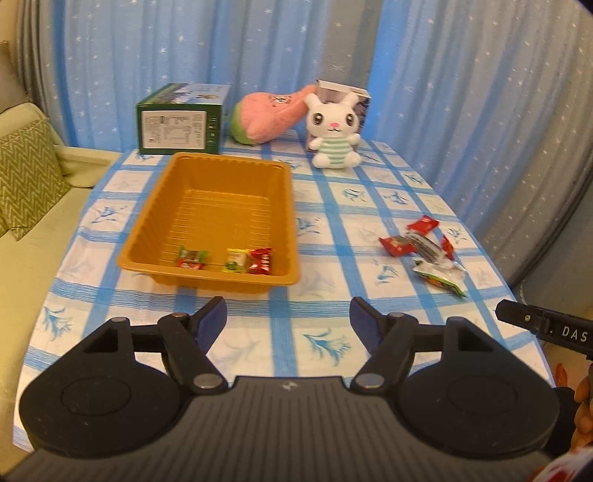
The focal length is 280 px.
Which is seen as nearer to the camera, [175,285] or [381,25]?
[175,285]

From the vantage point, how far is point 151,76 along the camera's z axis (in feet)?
2.71

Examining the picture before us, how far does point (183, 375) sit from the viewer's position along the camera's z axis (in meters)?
0.06

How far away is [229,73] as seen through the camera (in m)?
0.83

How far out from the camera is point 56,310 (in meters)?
0.26

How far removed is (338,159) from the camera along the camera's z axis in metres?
0.63

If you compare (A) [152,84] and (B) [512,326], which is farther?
(A) [152,84]

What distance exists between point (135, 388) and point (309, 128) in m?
0.65

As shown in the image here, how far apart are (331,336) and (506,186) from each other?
1126mm

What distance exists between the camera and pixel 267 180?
1.632 ft

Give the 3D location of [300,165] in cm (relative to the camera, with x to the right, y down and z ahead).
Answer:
(2.5, -16.6, 64.8)

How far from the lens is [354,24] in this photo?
24.52 inches

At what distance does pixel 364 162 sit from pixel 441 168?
39.9 centimetres

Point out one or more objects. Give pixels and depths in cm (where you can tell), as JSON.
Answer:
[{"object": "green cushion", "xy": [26, 178]}, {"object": "white rabbit plush", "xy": [334, 130], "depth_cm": 59.7}, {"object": "green box", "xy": [178, 119], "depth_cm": 54.5}, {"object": "pink plush", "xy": [267, 115], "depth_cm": 62.9}, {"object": "white-green bag", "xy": [441, 278], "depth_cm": 40.1}, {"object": "orange plastic tray", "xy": [159, 223], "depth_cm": 37.6}]

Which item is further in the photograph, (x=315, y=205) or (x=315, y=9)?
(x=315, y=9)

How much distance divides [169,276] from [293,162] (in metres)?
0.43

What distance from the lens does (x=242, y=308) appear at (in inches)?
13.25

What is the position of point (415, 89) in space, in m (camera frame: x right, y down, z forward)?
(0.422, -0.488, 0.769)
